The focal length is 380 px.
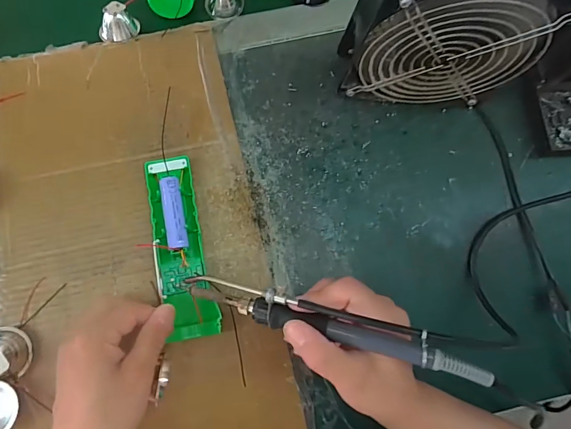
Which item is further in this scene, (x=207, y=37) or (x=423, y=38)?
(x=207, y=37)

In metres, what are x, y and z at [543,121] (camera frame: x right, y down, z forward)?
(0.237, -0.088, 0.396)

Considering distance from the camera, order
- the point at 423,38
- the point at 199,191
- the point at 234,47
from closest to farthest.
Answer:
the point at 423,38 < the point at 199,191 < the point at 234,47

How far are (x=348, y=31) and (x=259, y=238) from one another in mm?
208

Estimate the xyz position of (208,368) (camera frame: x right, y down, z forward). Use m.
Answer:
(-0.067, 0.131, 0.319)

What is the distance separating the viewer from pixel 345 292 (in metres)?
0.26

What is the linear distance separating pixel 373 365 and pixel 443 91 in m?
0.26

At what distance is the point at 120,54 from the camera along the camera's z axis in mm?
358

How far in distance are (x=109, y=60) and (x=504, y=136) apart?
39.9 cm

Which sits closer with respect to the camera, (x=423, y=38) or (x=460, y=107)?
(x=423, y=38)

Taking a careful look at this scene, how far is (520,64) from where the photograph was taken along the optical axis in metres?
0.33

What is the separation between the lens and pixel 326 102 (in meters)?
0.39

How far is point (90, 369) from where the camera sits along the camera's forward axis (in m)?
0.23

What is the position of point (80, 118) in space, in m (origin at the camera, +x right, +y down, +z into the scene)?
(-0.203, -0.096, 0.345)

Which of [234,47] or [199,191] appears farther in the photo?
[234,47]

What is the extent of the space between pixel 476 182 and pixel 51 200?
0.41m

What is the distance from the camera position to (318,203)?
14.77 inches

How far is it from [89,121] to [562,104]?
17.89 inches

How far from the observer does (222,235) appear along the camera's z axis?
1.142 ft

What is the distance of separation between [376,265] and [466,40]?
0.20 meters

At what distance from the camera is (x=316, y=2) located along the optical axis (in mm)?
408

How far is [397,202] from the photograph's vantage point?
15.14 inches

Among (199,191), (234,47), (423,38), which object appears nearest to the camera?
(423,38)
